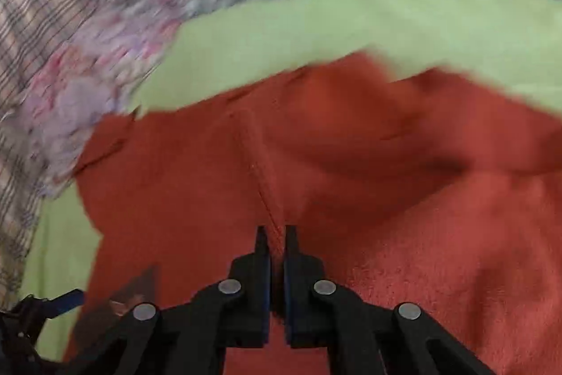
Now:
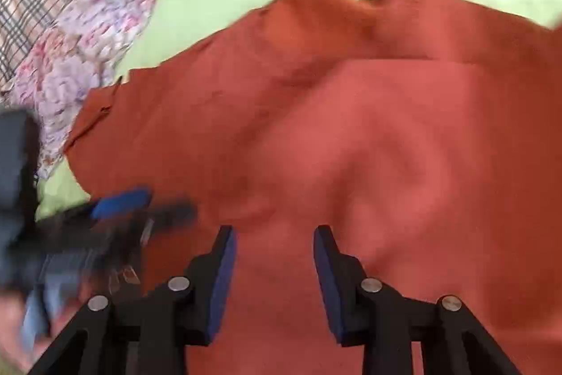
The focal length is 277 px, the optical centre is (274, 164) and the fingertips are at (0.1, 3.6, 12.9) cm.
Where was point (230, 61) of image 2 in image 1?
[257, 126]
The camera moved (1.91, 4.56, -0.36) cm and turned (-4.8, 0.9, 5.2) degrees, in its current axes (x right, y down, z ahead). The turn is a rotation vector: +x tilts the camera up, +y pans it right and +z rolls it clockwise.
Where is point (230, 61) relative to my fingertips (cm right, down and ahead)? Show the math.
Match in image 1: (257, 126)
Lens distortion: too large to triangulate
Estimated depth: about 24.8 cm
Right of the camera: about -4.1 cm
Down from the camera: about -9.7 cm
Offset = (right, down, depth) - fingertips = (-4.1, -9.7, 24.8) - (0.1, 3.6, 12.9) = (-4.2, -13.3, 11.9) cm
If I closed now, would that point be between the fingertips? no
